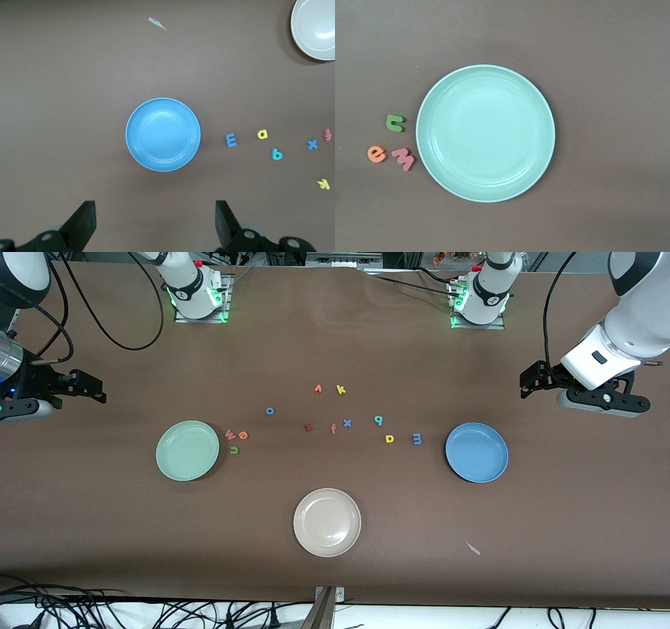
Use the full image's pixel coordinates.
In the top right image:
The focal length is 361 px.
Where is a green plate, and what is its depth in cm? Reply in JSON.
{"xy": [485, 133], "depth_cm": 53.0}
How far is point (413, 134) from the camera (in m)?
0.54
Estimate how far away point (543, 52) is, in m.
0.51
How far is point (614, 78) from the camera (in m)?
0.51
